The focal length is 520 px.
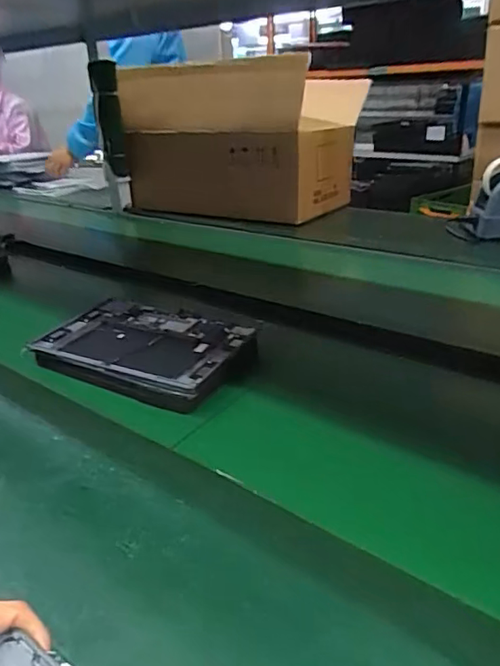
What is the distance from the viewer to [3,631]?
0.302 metres

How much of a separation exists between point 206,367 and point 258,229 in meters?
0.693

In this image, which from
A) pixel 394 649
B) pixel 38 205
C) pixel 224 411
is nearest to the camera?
pixel 394 649

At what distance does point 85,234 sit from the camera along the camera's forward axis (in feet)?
4.591

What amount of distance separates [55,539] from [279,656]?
0.649 ft

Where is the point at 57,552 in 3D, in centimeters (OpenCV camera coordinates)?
(-14.6, 16.7, 39.3)

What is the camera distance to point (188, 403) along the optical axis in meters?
0.550

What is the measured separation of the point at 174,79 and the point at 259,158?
0.264m

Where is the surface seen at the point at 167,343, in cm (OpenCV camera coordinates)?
(-10.5, 1.3, 65.5)

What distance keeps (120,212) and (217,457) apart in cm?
113.3

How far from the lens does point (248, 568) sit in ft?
1.199

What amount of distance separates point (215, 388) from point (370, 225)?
92.5cm

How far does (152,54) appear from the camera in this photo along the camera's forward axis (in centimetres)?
202.7

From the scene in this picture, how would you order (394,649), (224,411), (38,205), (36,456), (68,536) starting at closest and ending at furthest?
(394,649), (68,536), (36,456), (224,411), (38,205)

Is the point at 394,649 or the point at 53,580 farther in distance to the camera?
the point at 53,580

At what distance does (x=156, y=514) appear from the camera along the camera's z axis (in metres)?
0.416

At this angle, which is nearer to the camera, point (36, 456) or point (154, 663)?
point (154, 663)

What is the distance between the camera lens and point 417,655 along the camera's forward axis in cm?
30.4

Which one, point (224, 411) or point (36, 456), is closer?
point (36, 456)

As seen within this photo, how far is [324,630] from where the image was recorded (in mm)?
321

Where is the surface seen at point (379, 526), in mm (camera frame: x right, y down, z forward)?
(117, 176, 470)

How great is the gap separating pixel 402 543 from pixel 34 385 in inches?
17.37

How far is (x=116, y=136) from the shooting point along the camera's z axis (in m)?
1.529
